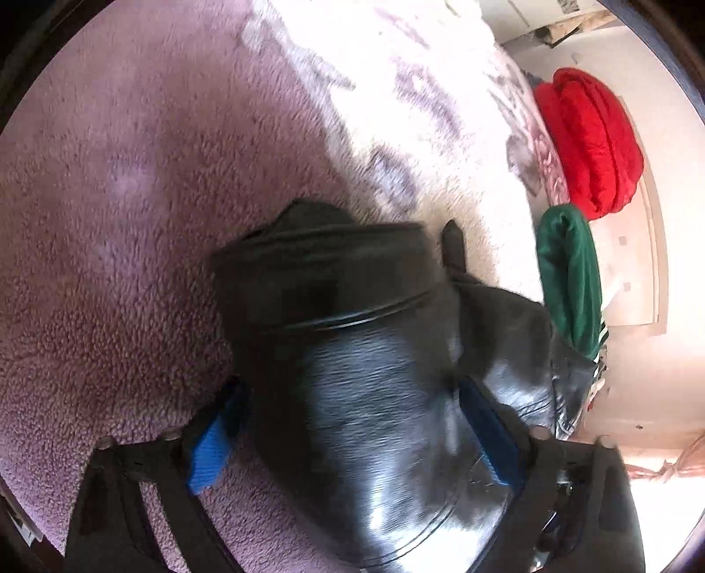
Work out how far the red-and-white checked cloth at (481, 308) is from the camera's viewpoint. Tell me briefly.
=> There isn't a red-and-white checked cloth in this view.
How far back from the lens is the folded green garment? Tell me briefly.
=> Around 32.2 centimeters.
